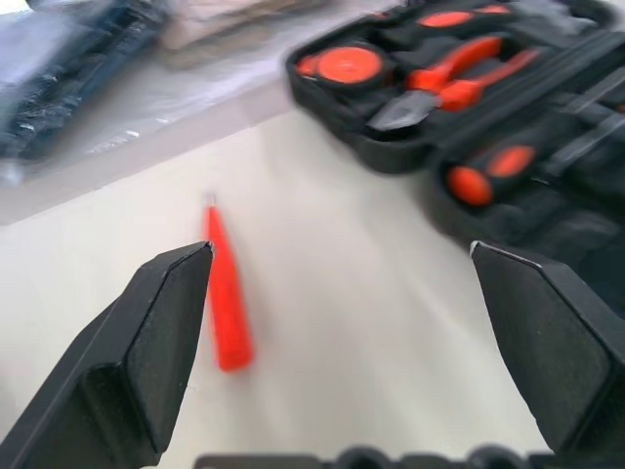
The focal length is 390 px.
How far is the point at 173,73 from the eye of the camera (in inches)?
13.60

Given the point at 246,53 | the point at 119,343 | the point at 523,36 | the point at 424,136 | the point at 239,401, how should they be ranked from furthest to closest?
the point at 246,53 > the point at 523,36 > the point at 424,136 > the point at 239,401 > the point at 119,343

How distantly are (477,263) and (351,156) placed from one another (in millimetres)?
172

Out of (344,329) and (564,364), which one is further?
(344,329)

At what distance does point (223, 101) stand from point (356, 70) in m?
0.114

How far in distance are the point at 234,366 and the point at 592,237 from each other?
0.597ft

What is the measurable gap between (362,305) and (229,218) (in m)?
0.100

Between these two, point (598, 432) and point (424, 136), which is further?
point (424, 136)

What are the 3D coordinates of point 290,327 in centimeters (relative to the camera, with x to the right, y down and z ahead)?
(-1.1, 4.6, 19.3)

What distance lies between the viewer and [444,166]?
213mm

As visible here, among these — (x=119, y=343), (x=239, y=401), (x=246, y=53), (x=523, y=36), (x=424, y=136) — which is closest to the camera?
(x=119, y=343)

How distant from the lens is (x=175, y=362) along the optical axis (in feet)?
0.250

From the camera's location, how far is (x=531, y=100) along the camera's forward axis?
0.235m

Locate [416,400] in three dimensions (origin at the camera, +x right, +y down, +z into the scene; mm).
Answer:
(46, 71, 167)

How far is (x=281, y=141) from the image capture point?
0.913ft

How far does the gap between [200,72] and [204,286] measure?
300mm

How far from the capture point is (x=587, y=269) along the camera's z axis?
18.1cm

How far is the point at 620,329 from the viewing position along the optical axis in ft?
0.199

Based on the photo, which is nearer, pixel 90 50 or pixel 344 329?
pixel 344 329

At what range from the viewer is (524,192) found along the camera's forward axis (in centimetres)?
20.7

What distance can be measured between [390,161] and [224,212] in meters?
0.107

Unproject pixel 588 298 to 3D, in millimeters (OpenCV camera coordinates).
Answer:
(49, 11, 67)

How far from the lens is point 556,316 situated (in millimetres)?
69
